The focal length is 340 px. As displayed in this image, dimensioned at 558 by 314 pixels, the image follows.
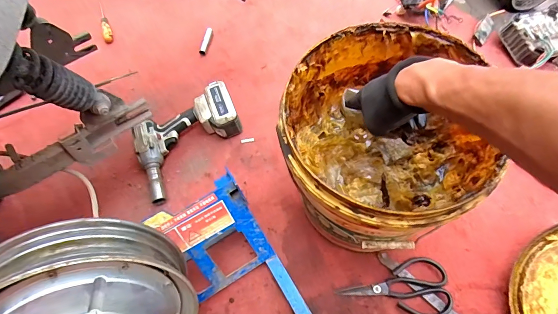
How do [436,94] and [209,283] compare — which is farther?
[209,283]

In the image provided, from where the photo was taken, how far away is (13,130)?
0.87 metres

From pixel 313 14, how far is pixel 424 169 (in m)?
0.62

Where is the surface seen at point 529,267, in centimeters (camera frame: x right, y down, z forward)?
(44.0, 19.3, 59.1)

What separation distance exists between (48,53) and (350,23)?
728mm

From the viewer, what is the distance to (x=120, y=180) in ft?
2.57

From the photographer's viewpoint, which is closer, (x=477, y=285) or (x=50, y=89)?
(x=50, y=89)

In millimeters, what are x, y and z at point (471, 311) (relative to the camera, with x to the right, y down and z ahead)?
(344, 277, 602)

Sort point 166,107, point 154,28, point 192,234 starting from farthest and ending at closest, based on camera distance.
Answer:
point 154,28 → point 166,107 → point 192,234

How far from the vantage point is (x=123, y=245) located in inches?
16.10

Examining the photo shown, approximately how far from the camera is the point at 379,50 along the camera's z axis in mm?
532

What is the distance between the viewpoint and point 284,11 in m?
0.98

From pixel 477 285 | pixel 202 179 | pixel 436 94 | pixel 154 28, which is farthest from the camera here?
pixel 154 28

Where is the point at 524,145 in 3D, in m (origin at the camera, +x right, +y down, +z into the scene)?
(0.178, -0.009, 0.244)

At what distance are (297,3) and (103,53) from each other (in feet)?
1.88

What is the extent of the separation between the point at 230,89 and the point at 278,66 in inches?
5.53

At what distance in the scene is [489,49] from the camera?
2.864ft

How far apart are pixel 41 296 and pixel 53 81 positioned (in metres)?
0.25

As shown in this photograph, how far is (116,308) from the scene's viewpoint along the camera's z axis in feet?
1.27

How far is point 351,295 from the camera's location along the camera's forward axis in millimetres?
630

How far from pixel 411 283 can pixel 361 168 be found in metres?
0.25

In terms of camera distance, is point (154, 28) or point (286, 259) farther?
point (154, 28)

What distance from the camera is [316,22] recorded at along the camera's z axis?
3.147 ft
